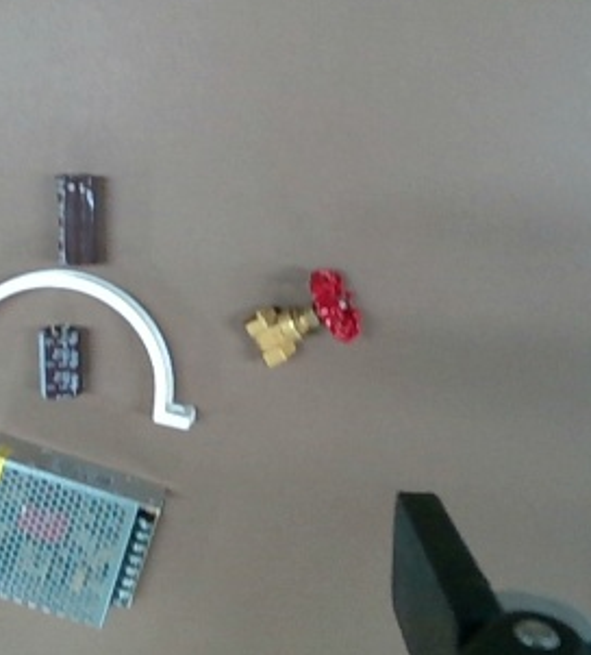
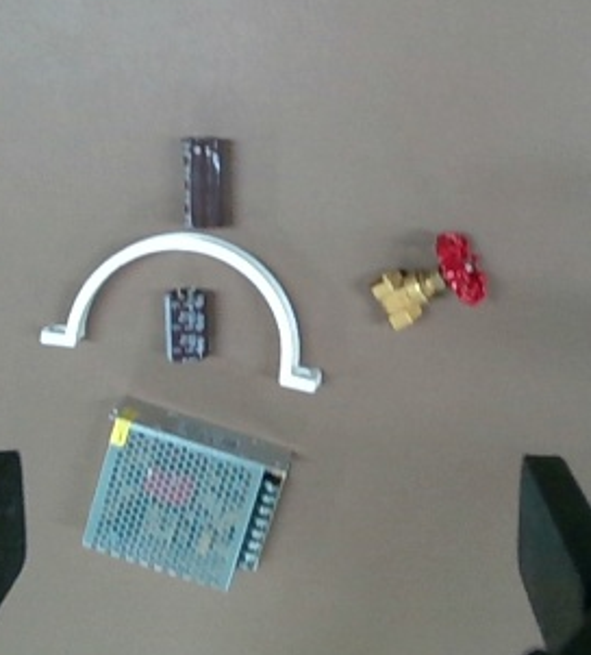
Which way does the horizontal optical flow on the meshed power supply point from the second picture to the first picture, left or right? left
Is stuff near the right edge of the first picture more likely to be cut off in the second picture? yes
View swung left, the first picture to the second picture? yes
